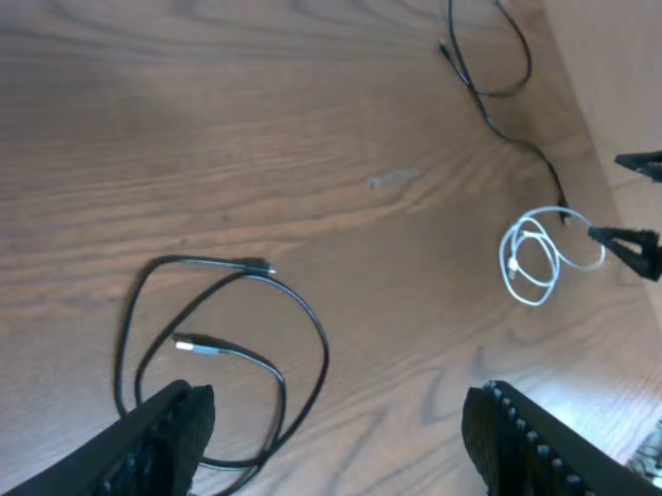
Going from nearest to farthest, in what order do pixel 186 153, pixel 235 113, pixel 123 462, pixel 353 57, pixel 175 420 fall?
pixel 123 462, pixel 175 420, pixel 186 153, pixel 235 113, pixel 353 57

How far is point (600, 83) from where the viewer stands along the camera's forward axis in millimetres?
766

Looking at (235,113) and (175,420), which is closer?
(175,420)

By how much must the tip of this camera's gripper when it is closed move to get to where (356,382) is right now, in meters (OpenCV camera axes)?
(0.024, 0.097, 0.339)

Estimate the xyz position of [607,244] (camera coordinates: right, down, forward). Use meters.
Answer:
(0.322, -0.004, 0.510)

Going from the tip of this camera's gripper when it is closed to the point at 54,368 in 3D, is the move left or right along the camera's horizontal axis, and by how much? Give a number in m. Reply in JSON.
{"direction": "left", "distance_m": 0.192}

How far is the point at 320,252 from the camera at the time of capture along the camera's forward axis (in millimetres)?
444

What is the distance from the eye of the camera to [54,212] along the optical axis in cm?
33.1

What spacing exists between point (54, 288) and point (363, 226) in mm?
284

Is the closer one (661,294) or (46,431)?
(46,431)

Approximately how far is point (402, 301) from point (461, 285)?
9.8 centimetres

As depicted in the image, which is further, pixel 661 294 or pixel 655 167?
pixel 661 294

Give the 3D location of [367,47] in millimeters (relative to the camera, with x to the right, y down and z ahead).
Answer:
(44, -243, 540)

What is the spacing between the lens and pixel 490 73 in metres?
0.668

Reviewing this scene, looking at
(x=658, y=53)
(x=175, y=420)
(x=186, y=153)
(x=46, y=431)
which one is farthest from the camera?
(x=658, y=53)

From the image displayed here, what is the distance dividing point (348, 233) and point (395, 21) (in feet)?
1.008

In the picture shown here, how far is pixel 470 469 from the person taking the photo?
48.6 cm

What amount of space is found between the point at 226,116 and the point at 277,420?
0.916ft

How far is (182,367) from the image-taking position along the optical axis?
0.354 meters

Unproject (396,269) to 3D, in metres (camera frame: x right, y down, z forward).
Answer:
(0.072, 0.023, 0.490)

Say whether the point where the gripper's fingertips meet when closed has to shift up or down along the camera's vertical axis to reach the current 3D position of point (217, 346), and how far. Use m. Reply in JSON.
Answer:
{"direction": "down", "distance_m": 0.048}

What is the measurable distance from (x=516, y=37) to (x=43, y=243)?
29.25 inches

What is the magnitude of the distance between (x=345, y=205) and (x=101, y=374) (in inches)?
10.60

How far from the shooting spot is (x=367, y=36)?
544mm

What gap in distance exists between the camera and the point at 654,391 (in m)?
0.730

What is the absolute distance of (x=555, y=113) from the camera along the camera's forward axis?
74.6 centimetres

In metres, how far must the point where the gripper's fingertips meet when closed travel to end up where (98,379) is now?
0.289
